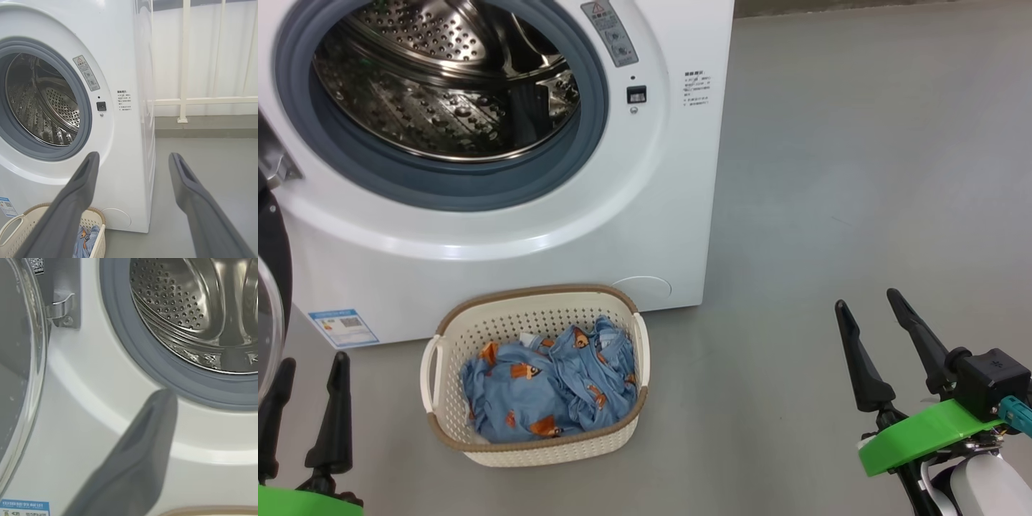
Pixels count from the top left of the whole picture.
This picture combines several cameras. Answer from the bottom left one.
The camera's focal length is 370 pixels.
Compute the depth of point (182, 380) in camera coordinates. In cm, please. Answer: Approximately 45.3 centimeters.
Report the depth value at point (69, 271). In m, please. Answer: I'd estimate 0.383 meters.
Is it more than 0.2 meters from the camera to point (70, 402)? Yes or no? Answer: yes
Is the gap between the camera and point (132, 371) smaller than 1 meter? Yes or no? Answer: yes
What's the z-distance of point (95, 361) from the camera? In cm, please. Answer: It's 44.8 centimeters away.
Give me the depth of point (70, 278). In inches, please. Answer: 15.3 inches from the camera.
